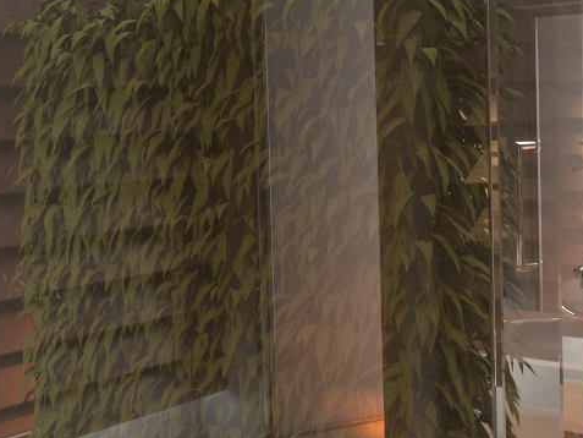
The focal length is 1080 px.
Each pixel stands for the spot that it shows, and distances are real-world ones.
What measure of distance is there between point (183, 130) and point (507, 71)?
2.30 feet

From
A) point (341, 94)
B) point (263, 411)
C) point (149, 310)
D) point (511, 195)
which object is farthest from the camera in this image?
point (149, 310)

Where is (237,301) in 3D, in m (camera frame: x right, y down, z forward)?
(-0.10, 0.16, 2.08)

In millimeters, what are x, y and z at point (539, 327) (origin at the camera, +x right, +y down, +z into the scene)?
(417, 181, 1816)

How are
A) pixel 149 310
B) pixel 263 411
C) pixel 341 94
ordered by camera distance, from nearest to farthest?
pixel 341 94, pixel 263 411, pixel 149 310

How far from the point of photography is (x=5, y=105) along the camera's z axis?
2.48m

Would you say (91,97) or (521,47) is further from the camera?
(91,97)

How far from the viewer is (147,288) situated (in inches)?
88.0

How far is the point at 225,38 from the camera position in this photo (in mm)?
2036

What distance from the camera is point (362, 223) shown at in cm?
187

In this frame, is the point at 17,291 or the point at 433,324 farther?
the point at 17,291

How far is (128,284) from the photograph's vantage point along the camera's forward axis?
227 centimetres

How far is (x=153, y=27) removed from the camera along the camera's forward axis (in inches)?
84.8

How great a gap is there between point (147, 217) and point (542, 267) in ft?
2.70

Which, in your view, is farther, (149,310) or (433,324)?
(149,310)

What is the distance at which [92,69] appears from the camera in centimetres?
228

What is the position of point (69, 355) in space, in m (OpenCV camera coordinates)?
(-0.49, 0.30, 2.41)

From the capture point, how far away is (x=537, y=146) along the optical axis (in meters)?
1.79

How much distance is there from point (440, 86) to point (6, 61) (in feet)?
3.76

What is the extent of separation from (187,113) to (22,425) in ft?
2.95

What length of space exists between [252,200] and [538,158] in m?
0.54

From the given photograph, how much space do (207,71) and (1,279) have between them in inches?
31.9

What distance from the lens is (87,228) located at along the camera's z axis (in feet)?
7.67
